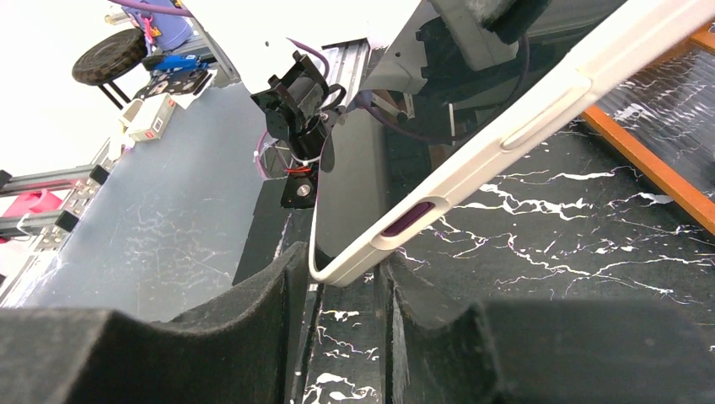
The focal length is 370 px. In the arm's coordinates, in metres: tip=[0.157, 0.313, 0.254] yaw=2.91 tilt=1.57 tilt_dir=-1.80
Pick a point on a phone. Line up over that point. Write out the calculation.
Phone: at (450, 119)
Spot straight below the gripper: (338, 248)
Offset right in the picture ≈ 0.049 m
Offset up in the picture ≈ -0.014 m (measured in the arm's xy plane; from this camera angle, the point appears above the landing spot)
Picture right, in the arm's axes = (cos(yaw), sin(yaw)) = (cos(2.91), sin(2.91)) = (-0.973, 0.230)
Picture up, in the arm's axes = (-sin(yaw), cos(yaw)) = (-0.230, -0.973)
Move = offset right * picture right + offset up * picture up = 0.049 * (-0.973, 0.230) + (-0.014) * (-0.230, -0.973) = (-0.044, 0.025) m
Target = tip + move = (0.157, 0.313) + (-0.044, 0.025) = (0.113, 0.338) m
Distance to move = sqrt((-0.044)^2 + 0.025^2) = 0.051 m
Lined up to begin with (within 0.02 m)? 0.051 >= 0.02, so no
